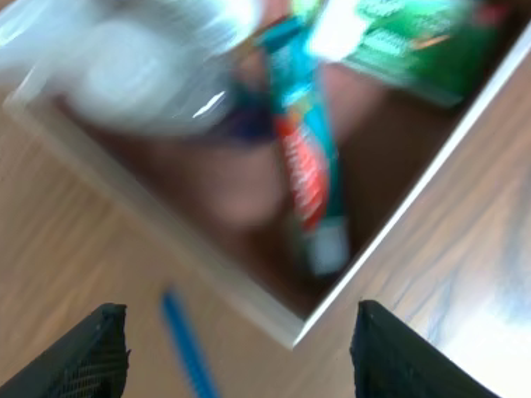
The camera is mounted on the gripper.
From the camera's view, to catch the thin blue stick located at <191, 360> before it topples sideways into the green packet located at <402, 16>, put the support on its right or left side?
Right.

Is it untrue that the green packet located at <402, 16> is not left of the thin blue stick located at <191, 360>?
No.

Coming at the teal-and-red toothpaste tube located at <307, 171> from the side nearest the gripper: is that from the right or left in the image?
Left.

Were the photo printed and hung upside down on a wall, which of the thin blue stick located at <191, 360> or the teal-and-red toothpaste tube located at <307, 171> would be seen nearer the ceiling?
The thin blue stick.

If a horizontal line sweeps up the photo from its bottom edge, which would it touch first, the thin blue stick located at <191, 360> or the green packet located at <402, 16>?
The thin blue stick.

If the photo were flipped upside down, which of the green packet located at <402, 16> or the teal-and-red toothpaste tube located at <307, 171> would end up nearer the bottom edge?
The green packet.

